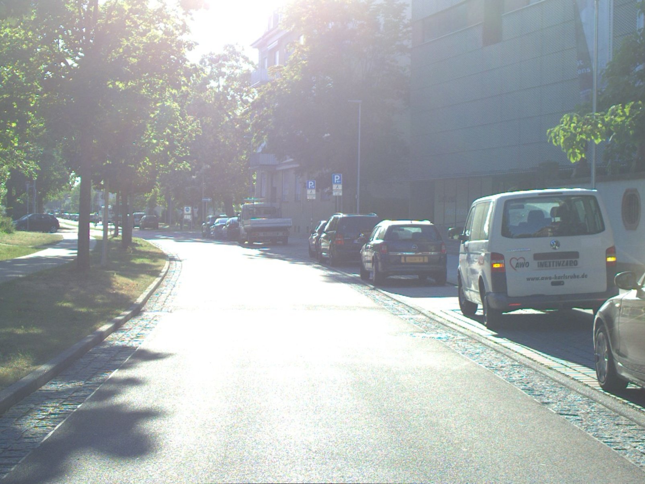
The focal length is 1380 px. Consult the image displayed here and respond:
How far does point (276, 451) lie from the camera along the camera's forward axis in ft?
28.6

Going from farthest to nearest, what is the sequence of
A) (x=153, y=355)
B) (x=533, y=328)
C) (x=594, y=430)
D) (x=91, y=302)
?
(x=91, y=302), (x=533, y=328), (x=153, y=355), (x=594, y=430)

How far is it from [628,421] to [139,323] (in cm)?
1026

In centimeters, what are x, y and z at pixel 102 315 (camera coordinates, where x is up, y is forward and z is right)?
(-105, 1979, -316)

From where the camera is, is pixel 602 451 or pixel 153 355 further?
pixel 153 355

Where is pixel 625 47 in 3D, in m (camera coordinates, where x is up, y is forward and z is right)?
(5.73, 41.05, 8.98)

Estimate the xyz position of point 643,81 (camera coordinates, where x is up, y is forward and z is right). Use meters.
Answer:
(4.22, 36.67, 8.49)

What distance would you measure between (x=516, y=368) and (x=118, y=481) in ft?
24.5

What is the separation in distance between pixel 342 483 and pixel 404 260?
24.0 metres

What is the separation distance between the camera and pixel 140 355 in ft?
49.2

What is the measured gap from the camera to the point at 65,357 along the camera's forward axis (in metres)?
14.0

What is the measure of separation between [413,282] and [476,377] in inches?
730

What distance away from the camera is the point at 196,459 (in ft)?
27.9

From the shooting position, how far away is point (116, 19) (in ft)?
96.4

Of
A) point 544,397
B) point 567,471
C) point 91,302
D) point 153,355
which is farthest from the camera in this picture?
point 91,302

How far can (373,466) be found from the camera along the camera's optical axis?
27.2 feet

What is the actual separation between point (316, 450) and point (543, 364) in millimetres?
6657

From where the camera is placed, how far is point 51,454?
870 cm

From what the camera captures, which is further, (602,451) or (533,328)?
(533,328)

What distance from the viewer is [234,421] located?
10.0 meters

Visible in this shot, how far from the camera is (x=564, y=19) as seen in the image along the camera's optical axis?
5312 centimetres

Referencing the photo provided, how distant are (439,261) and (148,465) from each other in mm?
23512

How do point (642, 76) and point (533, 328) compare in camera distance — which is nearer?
point (533, 328)
